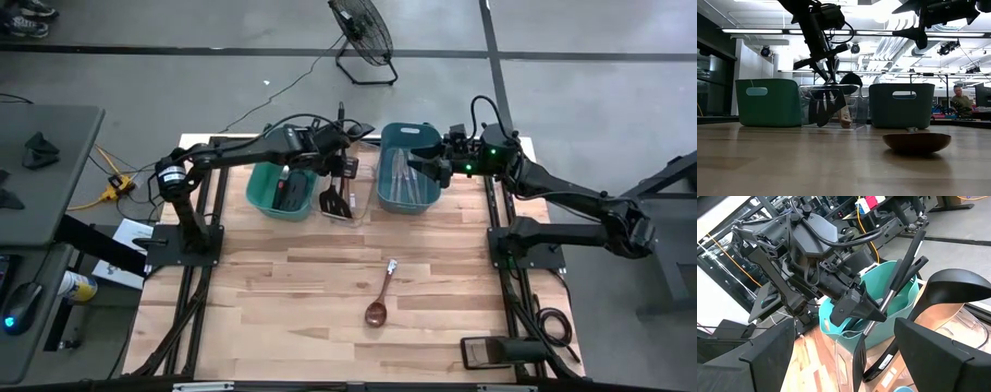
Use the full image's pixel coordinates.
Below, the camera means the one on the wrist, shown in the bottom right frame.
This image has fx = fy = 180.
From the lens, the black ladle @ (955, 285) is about 25.4cm away.
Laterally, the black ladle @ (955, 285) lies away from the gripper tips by 17.0cm right.
